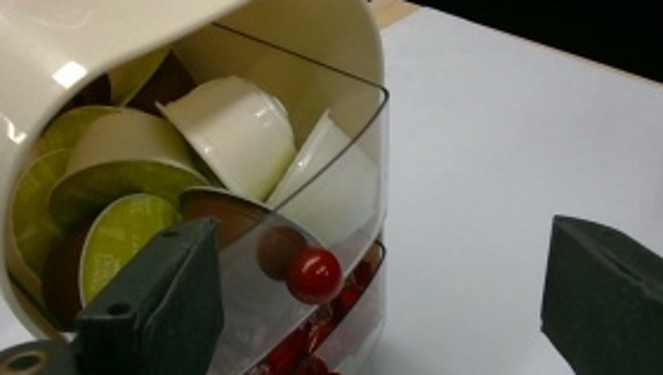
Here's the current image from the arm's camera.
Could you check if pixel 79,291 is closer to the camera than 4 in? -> Nope.
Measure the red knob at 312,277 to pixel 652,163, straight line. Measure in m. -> 0.337
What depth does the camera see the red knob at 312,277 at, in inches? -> 5.8
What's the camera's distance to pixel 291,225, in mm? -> 151
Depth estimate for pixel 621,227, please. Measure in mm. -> 332
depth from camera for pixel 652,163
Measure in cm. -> 37.5
